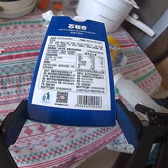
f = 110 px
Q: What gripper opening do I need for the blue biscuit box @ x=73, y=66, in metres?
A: 0.081 metres
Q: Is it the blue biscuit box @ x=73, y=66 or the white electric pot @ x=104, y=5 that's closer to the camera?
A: the blue biscuit box
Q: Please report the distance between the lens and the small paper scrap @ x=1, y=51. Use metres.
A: 0.256 metres
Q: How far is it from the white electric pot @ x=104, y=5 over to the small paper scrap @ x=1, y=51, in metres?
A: 0.361 metres
